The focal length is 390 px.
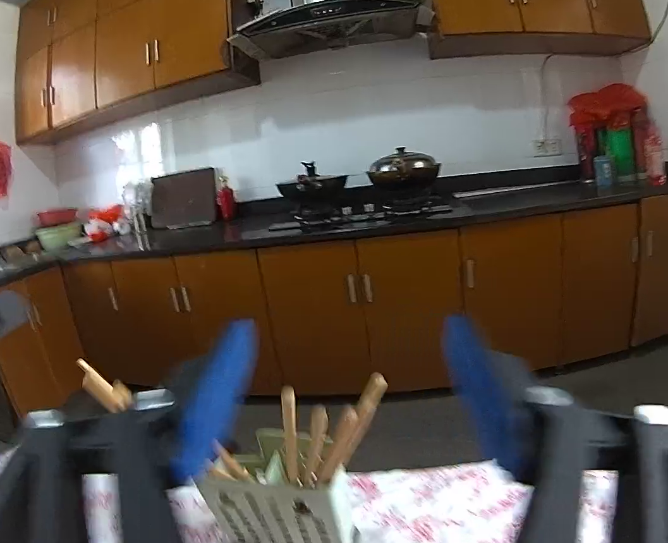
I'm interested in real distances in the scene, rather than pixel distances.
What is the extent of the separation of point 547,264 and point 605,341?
0.503m

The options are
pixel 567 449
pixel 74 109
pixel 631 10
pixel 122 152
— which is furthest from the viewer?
pixel 122 152

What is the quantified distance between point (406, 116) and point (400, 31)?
1.409 feet

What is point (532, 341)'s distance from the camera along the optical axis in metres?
1.419

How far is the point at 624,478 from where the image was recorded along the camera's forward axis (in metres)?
0.065

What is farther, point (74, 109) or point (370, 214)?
point (74, 109)

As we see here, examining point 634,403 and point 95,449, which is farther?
point 634,403

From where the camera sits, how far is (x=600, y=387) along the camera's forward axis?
1.279 m

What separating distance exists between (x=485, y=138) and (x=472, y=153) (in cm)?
10.3

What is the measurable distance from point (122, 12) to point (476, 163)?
78.89 inches

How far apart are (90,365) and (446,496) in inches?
81.61

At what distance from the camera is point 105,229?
6.636ft

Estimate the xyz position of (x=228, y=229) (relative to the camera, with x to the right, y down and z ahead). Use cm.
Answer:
(-47.6, -18.1, 170.8)

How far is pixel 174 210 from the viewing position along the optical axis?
2006 mm

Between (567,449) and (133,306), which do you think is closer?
(567,449)

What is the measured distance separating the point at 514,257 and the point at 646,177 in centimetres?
86.4

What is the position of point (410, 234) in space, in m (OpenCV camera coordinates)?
(0.272, -0.131, 1.368)

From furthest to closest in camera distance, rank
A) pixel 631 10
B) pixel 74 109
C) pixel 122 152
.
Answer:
1. pixel 122 152
2. pixel 74 109
3. pixel 631 10

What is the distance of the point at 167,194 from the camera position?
2005 mm

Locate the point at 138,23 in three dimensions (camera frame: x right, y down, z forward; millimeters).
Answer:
(-1000, -1185, 1466)

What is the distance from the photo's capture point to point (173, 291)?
157.4 centimetres

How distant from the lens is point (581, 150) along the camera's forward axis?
1.597 meters

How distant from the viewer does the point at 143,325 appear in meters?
1.655
